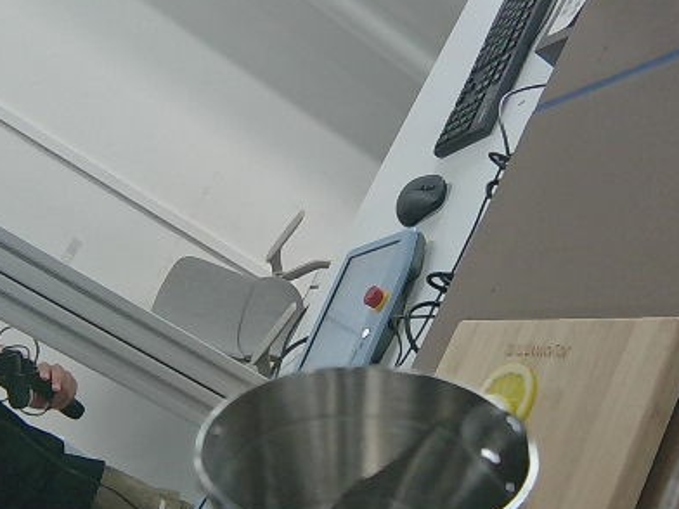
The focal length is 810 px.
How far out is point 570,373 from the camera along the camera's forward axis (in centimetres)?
51.7

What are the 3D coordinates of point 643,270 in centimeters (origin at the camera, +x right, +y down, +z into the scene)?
(19.9, 1.1, 54.0)

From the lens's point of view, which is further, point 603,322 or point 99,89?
point 99,89

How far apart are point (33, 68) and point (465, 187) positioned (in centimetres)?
184.3

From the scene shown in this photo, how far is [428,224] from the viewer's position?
1169 millimetres

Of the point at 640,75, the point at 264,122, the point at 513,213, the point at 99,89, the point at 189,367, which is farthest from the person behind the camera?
the point at 264,122

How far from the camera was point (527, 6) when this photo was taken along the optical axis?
1.275m

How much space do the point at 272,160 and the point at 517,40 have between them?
1.598m

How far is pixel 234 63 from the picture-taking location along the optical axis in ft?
8.969

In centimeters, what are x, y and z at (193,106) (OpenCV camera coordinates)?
(-48.7, -49.2, 266.9)

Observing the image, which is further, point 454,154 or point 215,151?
point 215,151

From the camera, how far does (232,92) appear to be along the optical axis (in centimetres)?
272.2

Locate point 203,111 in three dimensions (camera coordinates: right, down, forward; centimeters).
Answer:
(-45.4, -47.7, 267.9)

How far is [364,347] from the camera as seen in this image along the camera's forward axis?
1049mm

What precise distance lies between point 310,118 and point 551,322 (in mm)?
2317

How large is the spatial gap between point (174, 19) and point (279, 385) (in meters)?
2.658

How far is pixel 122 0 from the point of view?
2622mm

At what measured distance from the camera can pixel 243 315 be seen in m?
2.260

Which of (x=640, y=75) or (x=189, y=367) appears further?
(x=640, y=75)

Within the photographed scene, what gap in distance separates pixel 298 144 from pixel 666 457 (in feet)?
7.936

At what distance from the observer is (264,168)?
2734 millimetres

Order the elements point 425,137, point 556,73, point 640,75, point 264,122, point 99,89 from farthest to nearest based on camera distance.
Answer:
point 264,122, point 99,89, point 425,137, point 556,73, point 640,75

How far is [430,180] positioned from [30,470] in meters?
0.971
